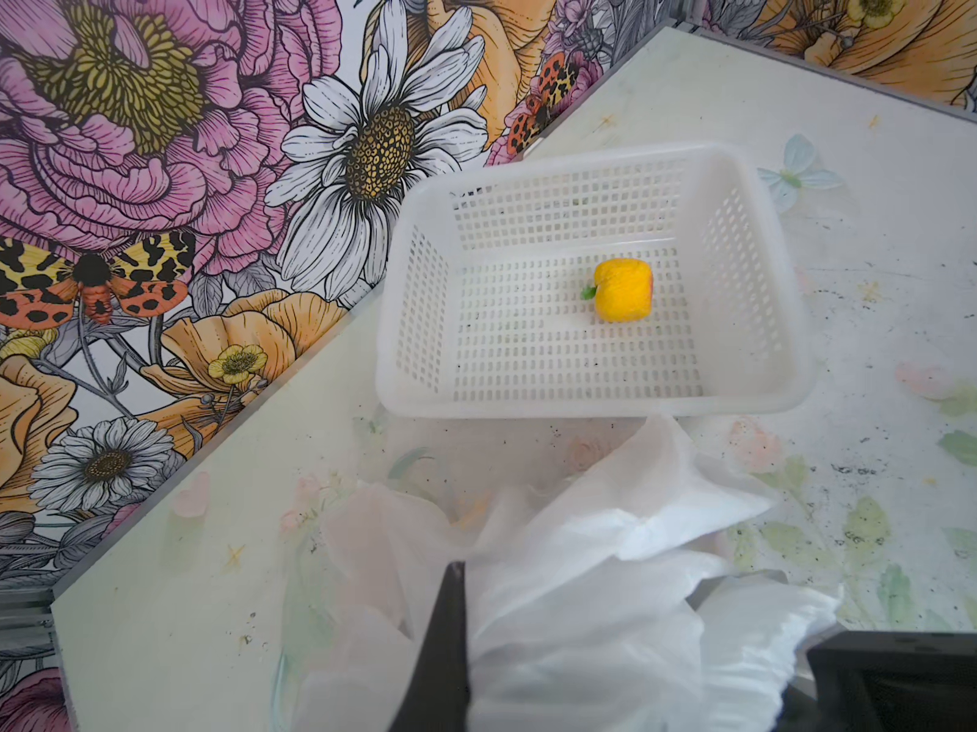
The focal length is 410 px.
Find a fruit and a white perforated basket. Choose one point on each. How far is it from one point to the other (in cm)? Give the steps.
Fruit: at (621, 291), depth ≈ 40.4 cm
White perforated basket: at (494, 341), depth ≈ 47.9 cm
Difference across the image ≈ 12.8 cm
Depth difference = 47.9 - 40.4 = 7.5 cm
Total distance = sqrt(difference across the image^2 + depth difference^2) = sqrt(12.8^2 + 7.5^2) = 14.8 cm
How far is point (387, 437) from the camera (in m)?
0.467
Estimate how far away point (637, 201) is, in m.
0.454
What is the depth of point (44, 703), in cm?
45.3
